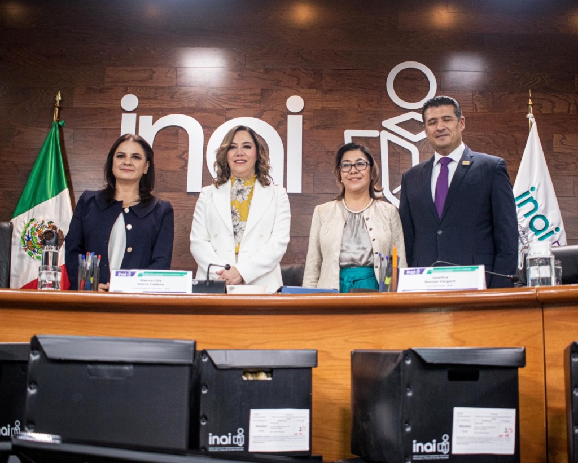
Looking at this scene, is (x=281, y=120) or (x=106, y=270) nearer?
(x=106, y=270)

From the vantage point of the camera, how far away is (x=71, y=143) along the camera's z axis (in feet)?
13.8

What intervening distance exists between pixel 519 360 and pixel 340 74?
3.19 meters

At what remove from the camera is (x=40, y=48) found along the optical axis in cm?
432

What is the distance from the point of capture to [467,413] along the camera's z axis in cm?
134

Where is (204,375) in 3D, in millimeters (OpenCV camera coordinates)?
(-191, 327, 1407)

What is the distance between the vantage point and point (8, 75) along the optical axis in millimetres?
4285

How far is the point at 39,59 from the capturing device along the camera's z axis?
169 inches

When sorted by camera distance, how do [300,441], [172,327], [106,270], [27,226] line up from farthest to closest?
[27,226]
[106,270]
[172,327]
[300,441]

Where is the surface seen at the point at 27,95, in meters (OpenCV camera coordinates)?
(-1.79, -0.93, 4.25)

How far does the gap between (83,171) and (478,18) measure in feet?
9.65

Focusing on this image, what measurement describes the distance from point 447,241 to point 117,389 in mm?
1819

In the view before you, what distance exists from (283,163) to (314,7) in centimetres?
118

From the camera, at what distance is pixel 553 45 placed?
437 cm

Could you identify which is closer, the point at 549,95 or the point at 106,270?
the point at 106,270

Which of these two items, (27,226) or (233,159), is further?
(27,226)

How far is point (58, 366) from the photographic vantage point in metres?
1.30

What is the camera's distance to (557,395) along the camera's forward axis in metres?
1.55

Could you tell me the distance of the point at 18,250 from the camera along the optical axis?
392 centimetres

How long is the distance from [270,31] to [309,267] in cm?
205

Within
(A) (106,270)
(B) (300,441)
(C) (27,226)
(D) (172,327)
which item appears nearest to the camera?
(B) (300,441)

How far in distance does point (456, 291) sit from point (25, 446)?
3.50ft

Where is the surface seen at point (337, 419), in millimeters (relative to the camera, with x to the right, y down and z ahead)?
(126, 491, 1621)
